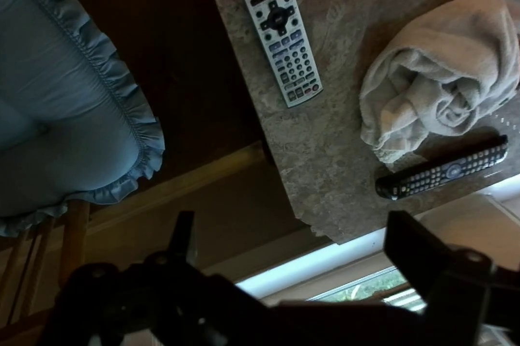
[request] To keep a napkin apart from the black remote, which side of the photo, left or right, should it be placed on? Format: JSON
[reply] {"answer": "left"}
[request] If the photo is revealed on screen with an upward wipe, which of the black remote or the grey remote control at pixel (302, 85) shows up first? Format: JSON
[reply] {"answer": "the black remote"}
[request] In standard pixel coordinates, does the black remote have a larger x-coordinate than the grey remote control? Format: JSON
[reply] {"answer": "yes"}
